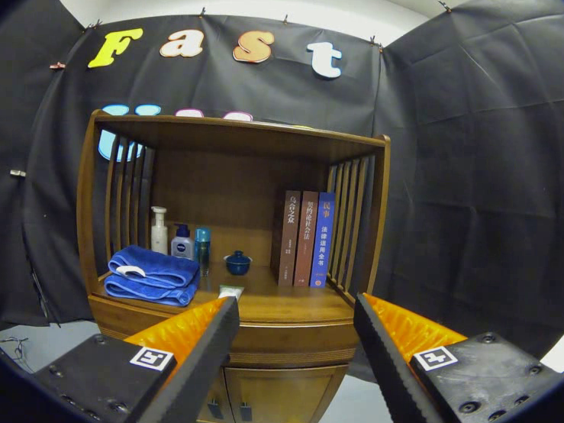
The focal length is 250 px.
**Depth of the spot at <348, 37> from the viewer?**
106.7 centimeters.

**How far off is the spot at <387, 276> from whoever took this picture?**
98.8 centimeters.

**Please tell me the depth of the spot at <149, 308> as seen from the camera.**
38.5 centimeters.

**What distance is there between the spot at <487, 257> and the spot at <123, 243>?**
101.4 centimeters.

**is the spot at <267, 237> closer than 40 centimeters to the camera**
No.

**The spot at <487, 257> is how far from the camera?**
57.2 centimeters.

